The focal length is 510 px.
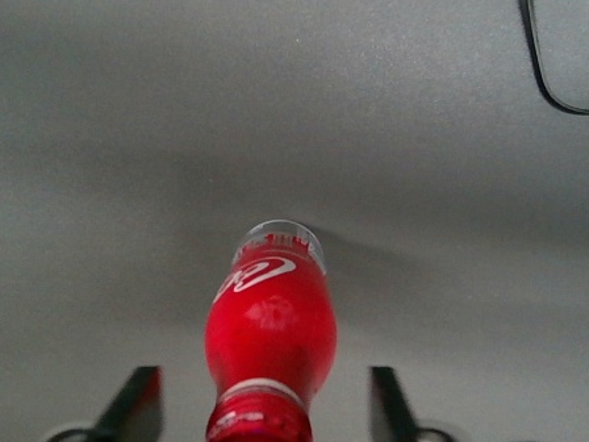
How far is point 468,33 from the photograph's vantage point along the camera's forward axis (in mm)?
281

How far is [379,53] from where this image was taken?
0.283 m

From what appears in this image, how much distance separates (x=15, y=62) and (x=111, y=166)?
3.10 inches

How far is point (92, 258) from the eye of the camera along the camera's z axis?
12.00 inches

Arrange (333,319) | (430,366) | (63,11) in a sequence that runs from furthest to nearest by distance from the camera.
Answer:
(430,366) > (63,11) > (333,319)

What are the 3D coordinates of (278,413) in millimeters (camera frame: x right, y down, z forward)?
(-4, 49, 128)

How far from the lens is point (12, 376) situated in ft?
1.048

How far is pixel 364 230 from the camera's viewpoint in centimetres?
30.2

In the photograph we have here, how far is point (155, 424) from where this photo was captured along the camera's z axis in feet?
0.475

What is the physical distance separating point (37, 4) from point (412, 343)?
29.5 centimetres

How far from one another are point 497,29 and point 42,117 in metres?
0.263

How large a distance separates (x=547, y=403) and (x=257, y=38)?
28.7 cm

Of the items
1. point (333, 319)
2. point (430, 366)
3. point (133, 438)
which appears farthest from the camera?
point (430, 366)

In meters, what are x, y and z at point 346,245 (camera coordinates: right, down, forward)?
(0.031, 0.014, 0.303)

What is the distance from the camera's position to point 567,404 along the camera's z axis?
0.324 meters

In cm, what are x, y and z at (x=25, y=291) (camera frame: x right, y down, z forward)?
(-16.5, 4.3, 30.9)

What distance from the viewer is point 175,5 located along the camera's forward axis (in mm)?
278

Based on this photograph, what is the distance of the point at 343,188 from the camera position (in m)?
0.297

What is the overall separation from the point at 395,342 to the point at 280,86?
0.170 m

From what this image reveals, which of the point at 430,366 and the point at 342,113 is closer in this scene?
the point at 342,113

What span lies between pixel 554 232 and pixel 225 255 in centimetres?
19.7

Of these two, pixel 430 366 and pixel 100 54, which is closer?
pixel 100 54

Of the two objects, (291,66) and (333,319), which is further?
(291,66)
